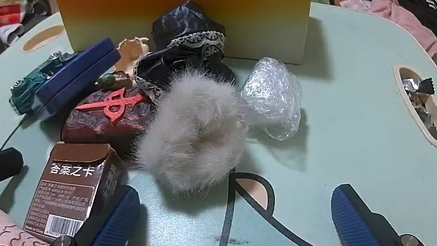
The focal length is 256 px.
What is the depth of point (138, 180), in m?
0.13
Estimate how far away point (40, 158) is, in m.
0.13
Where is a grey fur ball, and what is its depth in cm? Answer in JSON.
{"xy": [194, 134], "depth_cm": 10.2}
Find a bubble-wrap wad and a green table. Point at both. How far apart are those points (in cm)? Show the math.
Bubble-wrap wad: at (272, 97), depth ≈ 12.8 cm
Green table: at (359, 134), depth ≈ 14.6 cm
Gap in the image plane ≈ 6.2 cm
Depth gap = 14.6 − 12.8 = 1.8 cm
Total distance = √(gap in the image plane² + depth gap²) = √(6.2² + 1.8²) = 6.5 cm
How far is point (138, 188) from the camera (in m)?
0.12
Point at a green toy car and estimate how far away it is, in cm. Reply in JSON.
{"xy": [32, 85], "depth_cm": 15.3}
